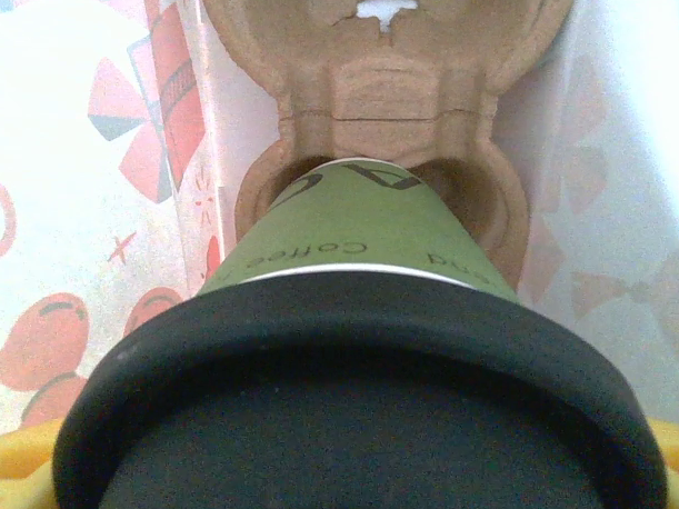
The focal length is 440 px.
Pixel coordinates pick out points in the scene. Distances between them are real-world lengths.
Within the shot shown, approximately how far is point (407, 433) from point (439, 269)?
2.7 centimetres

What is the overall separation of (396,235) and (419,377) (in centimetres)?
3.0

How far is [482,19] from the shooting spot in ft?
0.45

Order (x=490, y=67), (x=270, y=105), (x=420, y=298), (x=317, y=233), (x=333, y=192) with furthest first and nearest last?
1. (x=270, y=105)
2. (x=490, y=67)
3. (x=333, y=192)
4. (x=317, y=233)
5. (x=420, y=298)

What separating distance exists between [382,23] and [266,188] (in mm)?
68

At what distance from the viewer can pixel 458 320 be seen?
0.05 meters

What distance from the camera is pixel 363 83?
0.449ft

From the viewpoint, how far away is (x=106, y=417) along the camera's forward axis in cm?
5.6

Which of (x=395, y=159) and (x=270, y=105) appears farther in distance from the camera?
(x=270, y=105)

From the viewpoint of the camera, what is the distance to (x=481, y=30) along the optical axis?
0.444 feet

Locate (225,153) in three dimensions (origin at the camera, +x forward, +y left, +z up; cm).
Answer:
(18.9, 5.0, 4.4)

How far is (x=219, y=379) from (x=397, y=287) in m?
0.03

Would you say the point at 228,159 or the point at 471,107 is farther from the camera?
the point at 228,159

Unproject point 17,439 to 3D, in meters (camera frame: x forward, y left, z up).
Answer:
(0.071, 0.053, -0.030)

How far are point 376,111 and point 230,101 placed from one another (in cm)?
7.0

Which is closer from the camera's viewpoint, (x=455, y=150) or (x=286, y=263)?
(x=286, y=263)

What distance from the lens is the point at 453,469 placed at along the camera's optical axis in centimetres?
4.4

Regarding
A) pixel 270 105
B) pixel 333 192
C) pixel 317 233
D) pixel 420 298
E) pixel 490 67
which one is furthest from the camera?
pixel 270 105

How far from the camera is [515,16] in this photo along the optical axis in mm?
130

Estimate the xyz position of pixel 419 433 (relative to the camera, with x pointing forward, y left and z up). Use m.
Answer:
(0.045, -0.008, -0.019)

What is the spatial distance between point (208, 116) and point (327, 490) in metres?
0.17

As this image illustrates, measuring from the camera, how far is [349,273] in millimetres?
55

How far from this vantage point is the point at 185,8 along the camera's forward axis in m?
0.16
